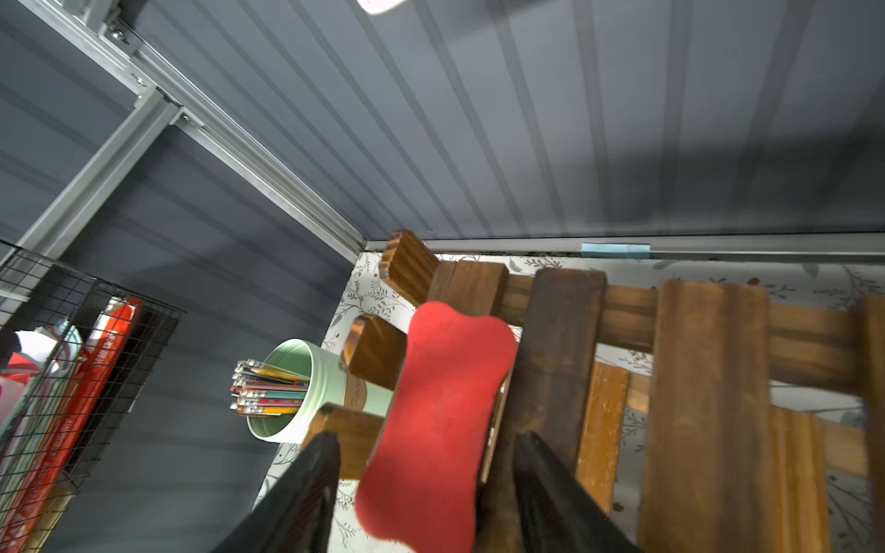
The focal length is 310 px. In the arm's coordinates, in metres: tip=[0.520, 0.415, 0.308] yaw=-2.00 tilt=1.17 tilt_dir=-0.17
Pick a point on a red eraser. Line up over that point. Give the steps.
Red eraser: at (416, 492)
Spot straight below the gripper: (429, 448)
Offset right in the picture ~ -0.001 m
Offset up in the picture ~ -0.010 m
Picture right, in the arm's axes = (cos(yaw), sin(yaw)) = (cos(-2.00), sin(-2.00)) = (-0.416, -0.909)
Picture up, in the arm's axes = (-sin(yaw), cos(yaw)) = (0.909, -0.416)
Move = offset right * picture right + offset up * picture up = -0.001 * (-0.416, -0.909) + (-0.010) * (0.909, -0.416) = (-0.009, 0.005) m
Goal = tip + move = (0.520, 0.415) + (-0.009, 0.005) = (0.511, 0.420) m
Distance to move = sqrt((-0.009)**2 + 0.005**2) = 0.010 m
Already lined up (within 0.02 m)? 0.010 < 0.02, so yes
